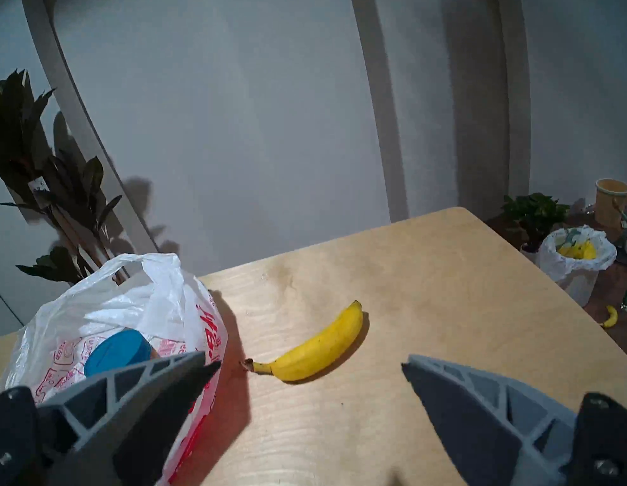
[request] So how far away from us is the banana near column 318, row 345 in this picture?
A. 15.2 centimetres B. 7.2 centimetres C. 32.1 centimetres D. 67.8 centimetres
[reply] C. 32.1 centimetres
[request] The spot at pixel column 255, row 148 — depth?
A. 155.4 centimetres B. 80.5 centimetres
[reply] A. 155.4 centimetres
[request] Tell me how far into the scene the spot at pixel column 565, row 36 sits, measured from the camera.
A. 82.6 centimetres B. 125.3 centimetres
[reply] B. 125.3 centimetres
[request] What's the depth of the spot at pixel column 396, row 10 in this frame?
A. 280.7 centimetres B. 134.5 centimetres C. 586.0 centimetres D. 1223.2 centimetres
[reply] B. 134.5 centimetres
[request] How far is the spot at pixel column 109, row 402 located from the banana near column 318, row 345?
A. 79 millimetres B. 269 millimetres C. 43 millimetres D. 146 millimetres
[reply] B. 269 millimetres
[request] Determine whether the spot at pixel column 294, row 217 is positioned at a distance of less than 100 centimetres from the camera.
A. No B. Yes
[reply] A. No
